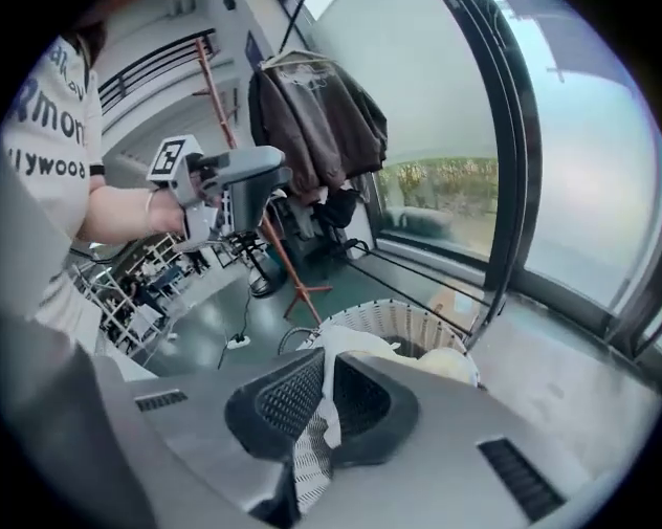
[request] How far away does the spot at [362, 252] sit from the point where this was shot, in centimeters? Just the number.
[reply] 134
[request] I'd like the distance from the camera to the spot at [403, 233]. (Unit: centimeters) Just the number.
[reply] 115
[request] Give me the range from the camera to the spot at [357, 220]. (Unit: centimeters) Just the number.
[reply] 121
[request] Distance between the spot at [382, 196] and the spot at [357, 220] please
(Unit: centimeters) Just the number.
[reply] 28
